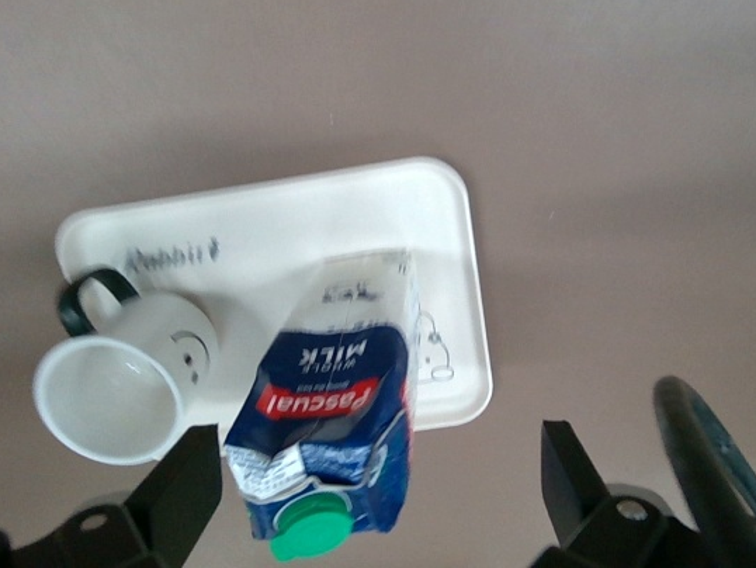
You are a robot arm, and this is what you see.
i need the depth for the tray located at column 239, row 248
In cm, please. 40.1
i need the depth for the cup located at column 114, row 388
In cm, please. 37.5
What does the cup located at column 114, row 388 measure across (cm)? 8.9
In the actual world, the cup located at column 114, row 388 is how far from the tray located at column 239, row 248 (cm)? 12.8
